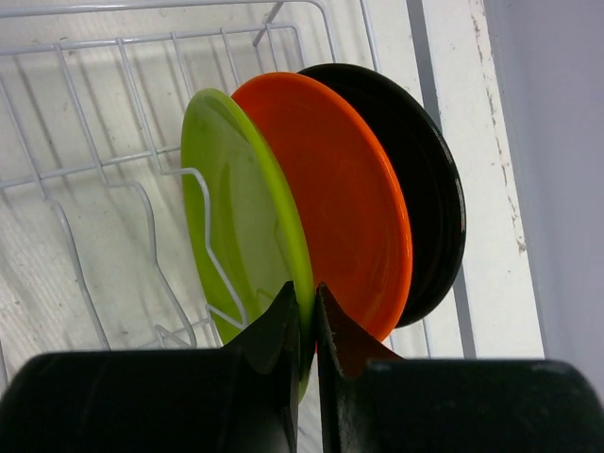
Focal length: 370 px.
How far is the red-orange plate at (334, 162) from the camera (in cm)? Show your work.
True size ≈ 11.9 cm
Edge pixels: (286, 73), (397, 323)
Size in pixels = √((397 − 286)² + (323 − 73)²) = 274 px
Distance = focal length × true size ÷ size in pixels = 370 × 11.9 ÷ 274 = 16.1 cm
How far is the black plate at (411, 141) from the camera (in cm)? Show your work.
True size ≈ 11.3 cm
Edge pixels: (357, 66), (445, 294)
Size in pixels = √((445 − 357)² + (294 − 66)²) = 244 px
Distance = focal length × true size ÷ size in pixels = 370 × 11.3 ÷ 244 = 17.1 cm
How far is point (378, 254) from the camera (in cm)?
15.8
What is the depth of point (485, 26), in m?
0.348
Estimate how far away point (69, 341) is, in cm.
22.3
